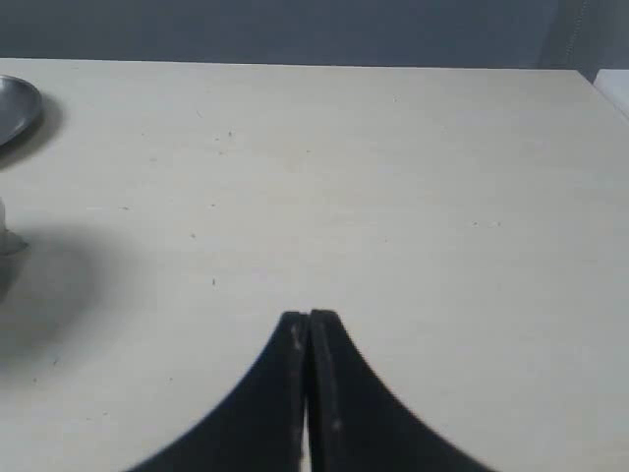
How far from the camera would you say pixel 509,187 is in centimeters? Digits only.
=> 44.4
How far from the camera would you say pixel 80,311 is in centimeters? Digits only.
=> 32.2
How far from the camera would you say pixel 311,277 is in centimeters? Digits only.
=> 35.1
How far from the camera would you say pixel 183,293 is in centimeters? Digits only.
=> 33.6
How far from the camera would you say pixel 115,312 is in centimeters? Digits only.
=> 32.2
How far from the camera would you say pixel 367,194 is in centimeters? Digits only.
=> 43.0
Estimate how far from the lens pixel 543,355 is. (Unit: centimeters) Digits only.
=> 30.9
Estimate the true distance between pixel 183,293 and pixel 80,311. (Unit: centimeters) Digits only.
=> 6.6
